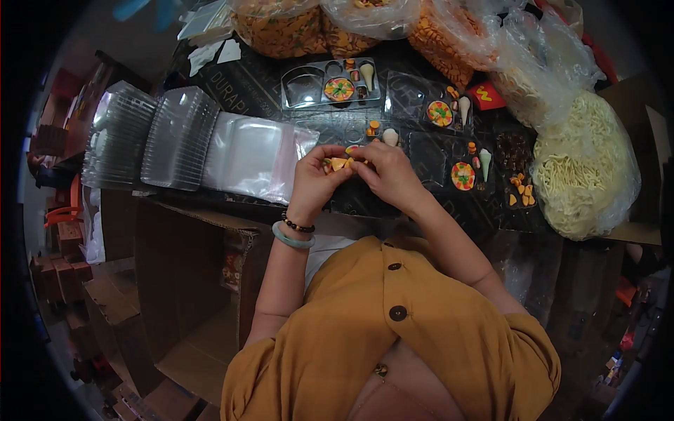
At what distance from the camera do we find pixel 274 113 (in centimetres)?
39.3

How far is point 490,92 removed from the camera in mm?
360

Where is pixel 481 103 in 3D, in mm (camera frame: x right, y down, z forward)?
(301, -240, 372)

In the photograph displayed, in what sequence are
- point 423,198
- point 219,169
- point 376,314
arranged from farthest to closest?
point 219,169
point 423,198
point 376,314

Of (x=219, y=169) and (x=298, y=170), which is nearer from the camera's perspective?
(x=298, y=170)

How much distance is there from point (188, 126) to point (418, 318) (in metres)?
0.476

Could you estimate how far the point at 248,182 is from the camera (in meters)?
0.398

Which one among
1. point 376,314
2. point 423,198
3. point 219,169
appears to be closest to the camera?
point 376,314

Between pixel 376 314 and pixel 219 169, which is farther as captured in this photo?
pixel 219 169

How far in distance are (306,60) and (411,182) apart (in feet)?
1.192

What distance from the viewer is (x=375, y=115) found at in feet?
1.296

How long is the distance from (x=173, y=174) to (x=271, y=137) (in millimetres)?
211

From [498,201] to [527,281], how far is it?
23.42 inches

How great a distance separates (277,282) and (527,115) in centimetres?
64.5

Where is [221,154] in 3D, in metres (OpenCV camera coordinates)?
(-0.265, -0.117, 0.386)

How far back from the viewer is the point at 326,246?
1.631 feet

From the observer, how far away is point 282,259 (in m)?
0.314

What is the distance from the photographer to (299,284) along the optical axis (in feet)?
1.091

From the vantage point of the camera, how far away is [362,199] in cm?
39.5

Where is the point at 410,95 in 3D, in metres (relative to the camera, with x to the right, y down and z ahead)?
(0.132, -0.242, 0.394)

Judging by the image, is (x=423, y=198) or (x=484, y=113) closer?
(x=423, y=198)

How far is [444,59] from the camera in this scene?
352 mm

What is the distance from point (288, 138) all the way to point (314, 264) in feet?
0.916
